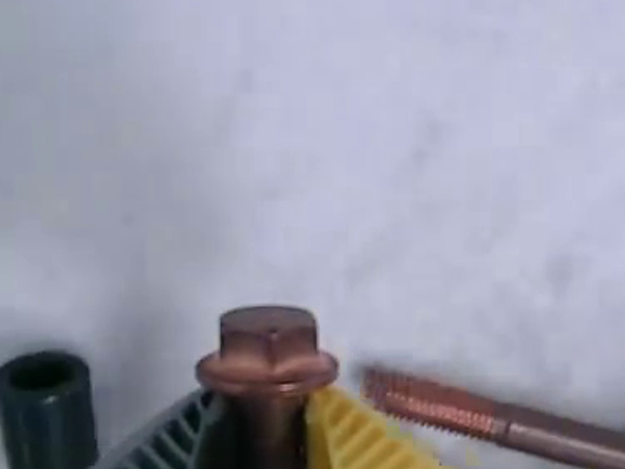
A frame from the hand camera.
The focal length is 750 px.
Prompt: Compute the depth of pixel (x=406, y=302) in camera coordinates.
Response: 6.2 inches.

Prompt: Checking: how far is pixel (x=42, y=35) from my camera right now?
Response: 5.5 inches.

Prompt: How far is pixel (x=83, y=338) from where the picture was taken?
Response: 6.1 inches.

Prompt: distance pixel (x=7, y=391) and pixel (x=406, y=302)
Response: 3.3 inches.

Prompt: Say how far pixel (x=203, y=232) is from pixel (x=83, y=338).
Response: 1.4 inches.

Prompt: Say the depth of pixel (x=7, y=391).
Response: 5.8 inches.

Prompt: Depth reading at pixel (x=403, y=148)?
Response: 5.8 inches.

